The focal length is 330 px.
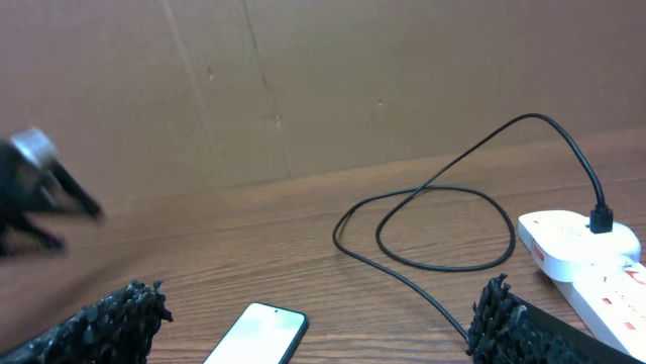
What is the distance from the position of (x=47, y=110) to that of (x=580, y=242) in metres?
0.89

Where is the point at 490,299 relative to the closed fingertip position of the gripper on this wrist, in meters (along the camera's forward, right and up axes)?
(-0.006, 0.047, 0.002)

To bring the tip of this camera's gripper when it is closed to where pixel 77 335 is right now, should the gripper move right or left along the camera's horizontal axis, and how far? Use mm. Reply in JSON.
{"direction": "left", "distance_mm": 47}

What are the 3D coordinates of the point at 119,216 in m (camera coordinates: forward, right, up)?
(0.695, -0.429, -0.078)

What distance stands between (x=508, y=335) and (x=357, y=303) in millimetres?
271

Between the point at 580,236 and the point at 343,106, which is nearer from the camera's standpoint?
the point at 580,236

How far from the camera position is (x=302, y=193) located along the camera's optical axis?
593 millimetres

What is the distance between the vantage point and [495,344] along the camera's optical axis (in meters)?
0.09

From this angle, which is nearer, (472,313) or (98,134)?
(472,313)

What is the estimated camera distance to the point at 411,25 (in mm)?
525

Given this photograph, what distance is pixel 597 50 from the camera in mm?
508

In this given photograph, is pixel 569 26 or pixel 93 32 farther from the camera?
pixel 93 32

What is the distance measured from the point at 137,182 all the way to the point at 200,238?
293 millimetres

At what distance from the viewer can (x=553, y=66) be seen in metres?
0.53

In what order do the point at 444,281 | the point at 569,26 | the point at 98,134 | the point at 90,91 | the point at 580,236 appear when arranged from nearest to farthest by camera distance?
the point at 580,236 < the point at 444,281 < the point at 569,26 < the point at 90,91 < the point at 98,134

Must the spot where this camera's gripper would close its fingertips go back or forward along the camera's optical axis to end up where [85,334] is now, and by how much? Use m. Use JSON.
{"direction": "back", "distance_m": 0.030}

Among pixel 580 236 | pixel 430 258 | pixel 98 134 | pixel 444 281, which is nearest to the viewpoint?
pixel 580 236

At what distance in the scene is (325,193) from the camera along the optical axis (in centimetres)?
57.2

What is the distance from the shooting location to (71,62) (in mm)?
614

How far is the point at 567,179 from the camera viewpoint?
44.4 centimetres

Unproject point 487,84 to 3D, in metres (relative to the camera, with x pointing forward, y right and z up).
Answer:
(0.549, 0.281, 0.162)

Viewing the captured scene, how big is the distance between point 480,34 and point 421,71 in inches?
4.07

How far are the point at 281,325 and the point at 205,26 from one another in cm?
49.8

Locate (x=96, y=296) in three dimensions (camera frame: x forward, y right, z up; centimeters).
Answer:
(45.2, -31.2, -16.2)

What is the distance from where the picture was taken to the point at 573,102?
545 millimetres

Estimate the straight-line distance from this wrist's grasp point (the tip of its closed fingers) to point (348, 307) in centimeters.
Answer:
26.0

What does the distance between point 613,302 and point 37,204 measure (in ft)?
1.68
